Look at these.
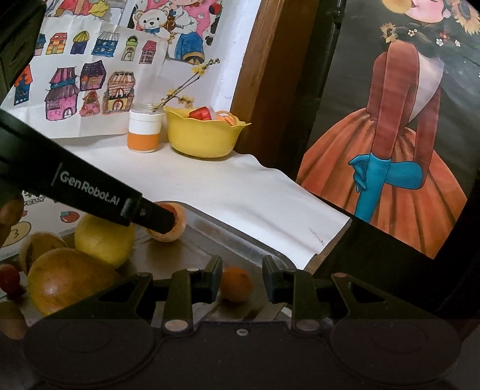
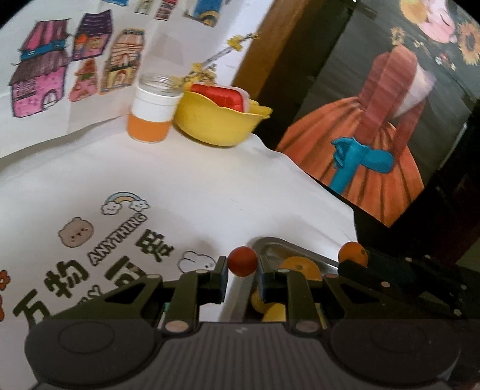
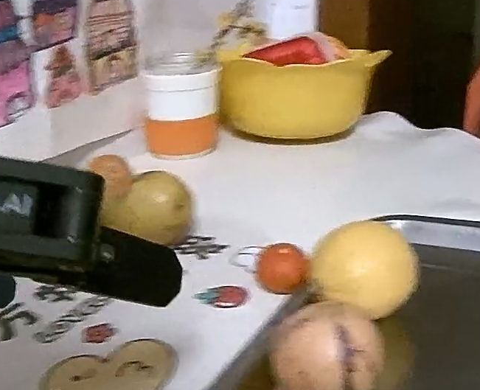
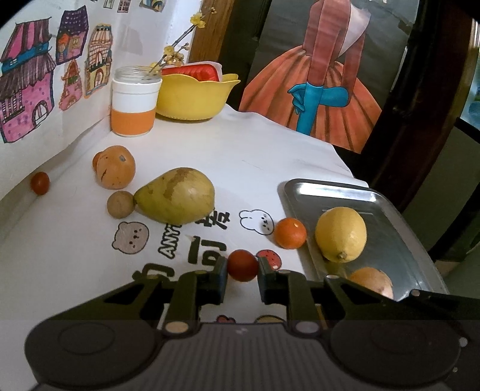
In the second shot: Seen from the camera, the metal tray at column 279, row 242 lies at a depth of 28.0 cm.
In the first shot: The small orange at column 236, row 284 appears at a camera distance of 16.5 cm.
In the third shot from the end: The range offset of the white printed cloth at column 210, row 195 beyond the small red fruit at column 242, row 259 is 16.2 cm.
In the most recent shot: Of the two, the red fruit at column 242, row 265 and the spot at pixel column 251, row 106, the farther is the spot at pixel column 251, row 106.
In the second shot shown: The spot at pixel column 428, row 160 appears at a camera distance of 61.7 cm.
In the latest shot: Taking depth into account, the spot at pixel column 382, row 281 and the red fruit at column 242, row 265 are 12.1 cm apart.
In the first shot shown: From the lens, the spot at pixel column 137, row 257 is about 19.7 cm away.
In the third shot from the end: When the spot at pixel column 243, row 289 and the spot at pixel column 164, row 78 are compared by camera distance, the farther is the spot at pixel column 164, row 78.
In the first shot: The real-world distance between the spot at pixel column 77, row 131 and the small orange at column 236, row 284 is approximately 45.1 cm.
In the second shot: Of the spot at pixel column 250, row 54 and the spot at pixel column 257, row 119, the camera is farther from the spot at pixel column 250, row 54.
